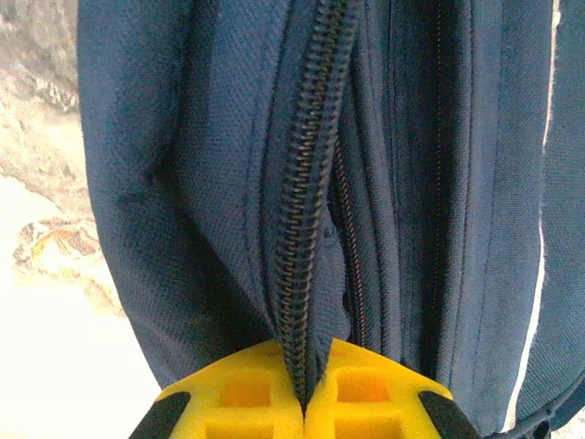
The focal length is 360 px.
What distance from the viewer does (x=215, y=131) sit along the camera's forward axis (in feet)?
0.230

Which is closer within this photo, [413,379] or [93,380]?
[413,379]

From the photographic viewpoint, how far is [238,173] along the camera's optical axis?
69 millimetres

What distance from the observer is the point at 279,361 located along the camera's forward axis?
7.5 cm

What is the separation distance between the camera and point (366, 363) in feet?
0.238

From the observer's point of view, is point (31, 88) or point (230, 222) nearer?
point (230, 222)

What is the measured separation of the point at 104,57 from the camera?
0.229ft

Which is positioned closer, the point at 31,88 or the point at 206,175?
the point at 206,175

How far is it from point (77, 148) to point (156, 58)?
76 millimetres

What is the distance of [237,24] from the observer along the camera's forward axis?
64 mm

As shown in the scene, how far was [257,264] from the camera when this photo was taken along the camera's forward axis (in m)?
0.072

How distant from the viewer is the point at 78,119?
12.4 centimetres

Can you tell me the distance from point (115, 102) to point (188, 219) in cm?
2.8

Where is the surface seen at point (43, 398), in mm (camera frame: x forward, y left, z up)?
(146, 102, -74)

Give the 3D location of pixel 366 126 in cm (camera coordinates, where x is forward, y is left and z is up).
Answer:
(9.1, -2.0, 2.4)

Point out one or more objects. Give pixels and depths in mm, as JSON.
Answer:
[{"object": "navy backpack", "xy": [164, 182], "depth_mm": 79}]

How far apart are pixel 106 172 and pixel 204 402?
5.0 centimetres

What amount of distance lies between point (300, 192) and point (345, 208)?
3.6cm
